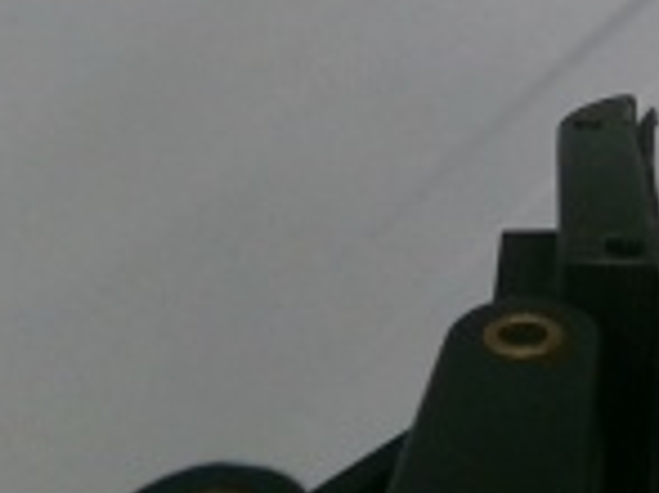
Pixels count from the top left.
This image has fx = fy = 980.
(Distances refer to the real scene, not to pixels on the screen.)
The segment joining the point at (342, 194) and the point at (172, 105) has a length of 4 cm.
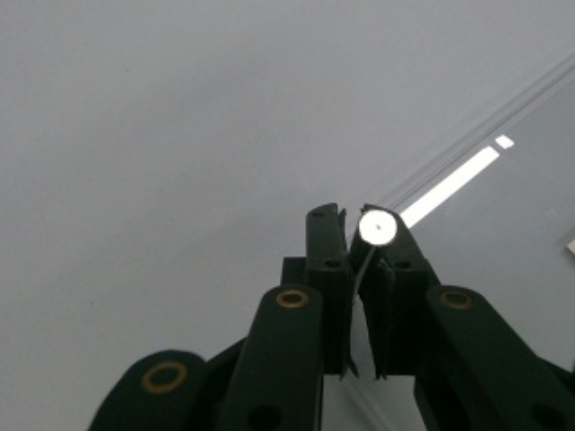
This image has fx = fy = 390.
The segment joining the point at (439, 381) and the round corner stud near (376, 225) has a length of 3 cm.
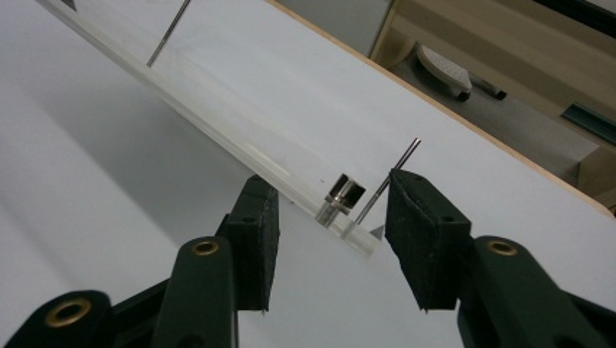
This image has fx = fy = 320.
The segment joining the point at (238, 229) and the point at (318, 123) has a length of 30 cm.
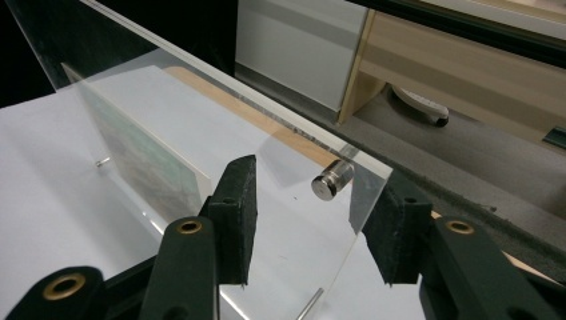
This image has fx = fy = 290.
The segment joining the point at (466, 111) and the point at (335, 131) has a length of 60 cm.
